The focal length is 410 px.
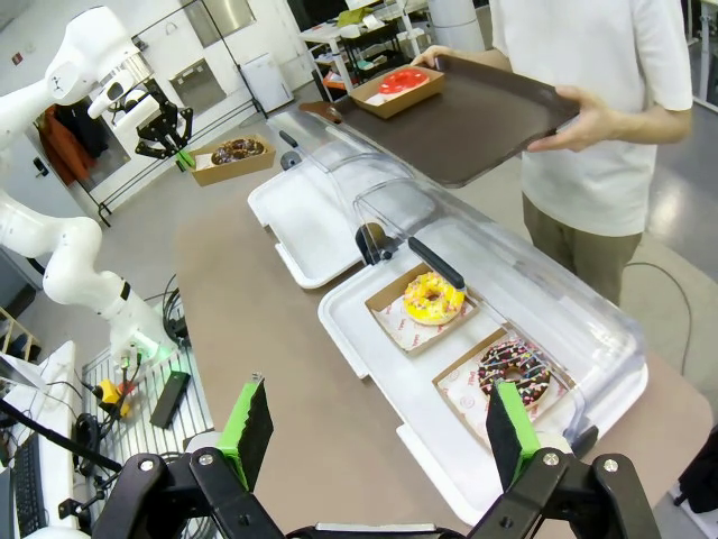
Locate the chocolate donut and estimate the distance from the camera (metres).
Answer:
(237, 152), 0.669 metres

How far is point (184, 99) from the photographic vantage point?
3.530 m

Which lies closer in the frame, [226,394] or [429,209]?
[226,394]

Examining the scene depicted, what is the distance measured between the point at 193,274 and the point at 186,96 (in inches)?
136.00

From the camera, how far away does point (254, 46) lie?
3.563m

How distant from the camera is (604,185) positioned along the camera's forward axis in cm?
61.9

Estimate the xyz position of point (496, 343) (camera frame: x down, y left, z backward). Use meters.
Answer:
(0.086, -0.174, -0.516)

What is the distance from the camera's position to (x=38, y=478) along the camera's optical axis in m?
0.730

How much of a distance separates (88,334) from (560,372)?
301.2 centimetres

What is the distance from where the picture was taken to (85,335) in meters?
2.452

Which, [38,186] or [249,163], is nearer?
[249,163]

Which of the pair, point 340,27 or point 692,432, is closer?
point 692,432

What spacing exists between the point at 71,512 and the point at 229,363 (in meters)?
0.556

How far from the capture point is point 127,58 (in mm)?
506

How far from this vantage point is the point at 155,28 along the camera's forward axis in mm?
2991

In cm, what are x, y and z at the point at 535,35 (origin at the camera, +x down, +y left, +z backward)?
(-38.5, -27.1, -52.8)

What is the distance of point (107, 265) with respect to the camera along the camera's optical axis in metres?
2.986

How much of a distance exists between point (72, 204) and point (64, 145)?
0.605 m
